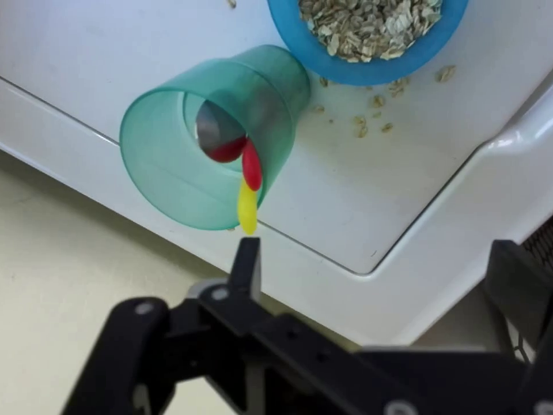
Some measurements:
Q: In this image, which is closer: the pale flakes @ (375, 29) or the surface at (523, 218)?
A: That's the pale flakes @ (375, 29).
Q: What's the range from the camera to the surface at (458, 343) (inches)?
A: Close to 25.6 in.
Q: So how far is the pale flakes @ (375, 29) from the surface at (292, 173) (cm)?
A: About 14.3 cm.
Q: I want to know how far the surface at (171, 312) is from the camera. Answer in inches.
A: 4.6 in, roughly.
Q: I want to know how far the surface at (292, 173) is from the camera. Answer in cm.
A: Estimated at 38.1 cm.
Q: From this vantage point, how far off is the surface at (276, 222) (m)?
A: Roughly 0.417 m from the viewpoint.
